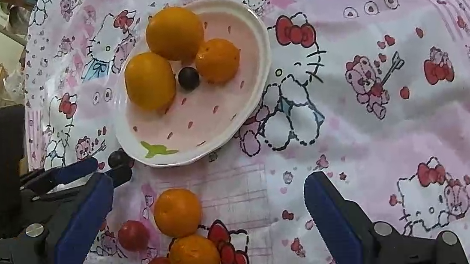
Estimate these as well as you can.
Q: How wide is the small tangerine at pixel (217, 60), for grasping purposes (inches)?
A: 1.7 inches
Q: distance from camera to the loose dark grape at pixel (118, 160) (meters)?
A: 0.284 meters
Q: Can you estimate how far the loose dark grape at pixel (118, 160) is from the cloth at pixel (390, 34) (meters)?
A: 0.301 meters
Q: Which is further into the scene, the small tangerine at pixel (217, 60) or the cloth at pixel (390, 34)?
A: The small tangerine
